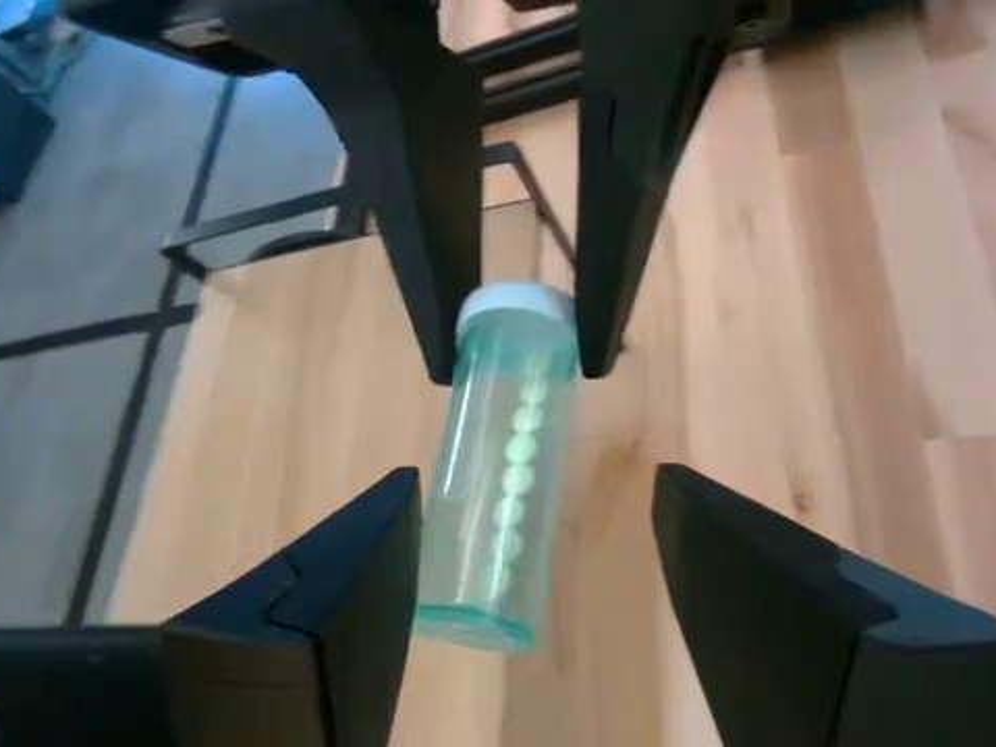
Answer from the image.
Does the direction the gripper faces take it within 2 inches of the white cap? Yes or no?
yes

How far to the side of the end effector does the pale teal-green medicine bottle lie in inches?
Around 0.3 inches left.

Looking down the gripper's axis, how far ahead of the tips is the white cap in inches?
About 1.1 inches along the axis.

